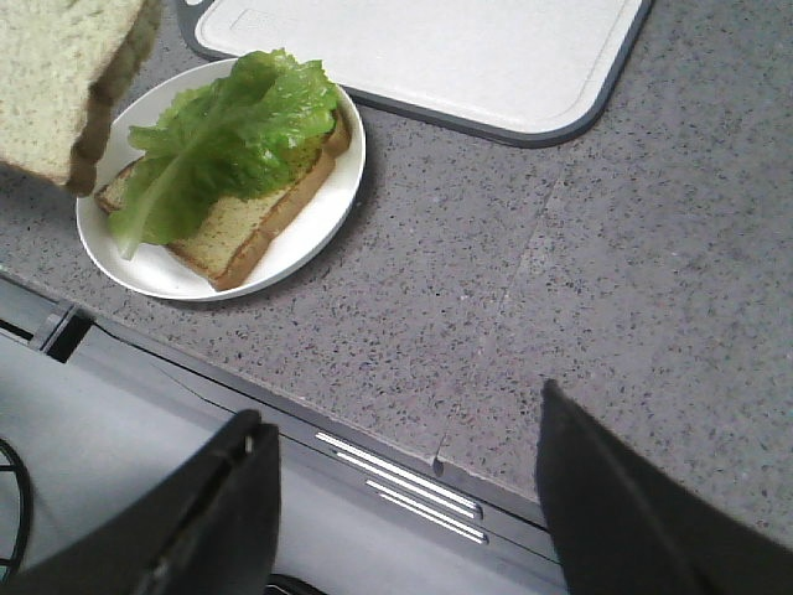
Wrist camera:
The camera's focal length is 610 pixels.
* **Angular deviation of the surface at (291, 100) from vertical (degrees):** 84
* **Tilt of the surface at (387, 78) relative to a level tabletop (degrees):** 1
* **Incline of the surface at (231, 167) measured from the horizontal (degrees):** 56
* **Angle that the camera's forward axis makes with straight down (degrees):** 28
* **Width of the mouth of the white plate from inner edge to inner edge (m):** 0.176
